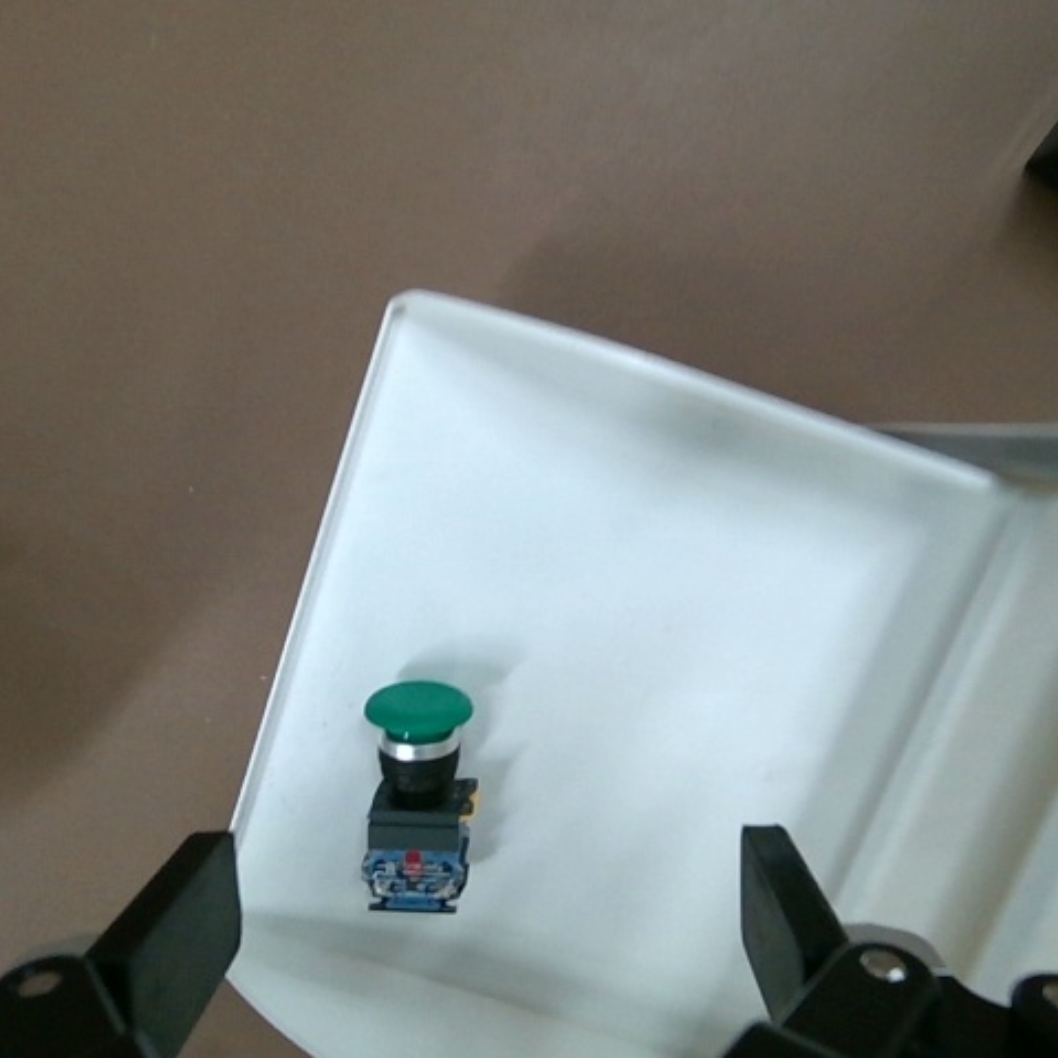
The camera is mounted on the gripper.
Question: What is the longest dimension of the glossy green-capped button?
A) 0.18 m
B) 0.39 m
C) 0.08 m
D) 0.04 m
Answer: D

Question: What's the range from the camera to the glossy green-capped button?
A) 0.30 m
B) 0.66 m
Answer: A

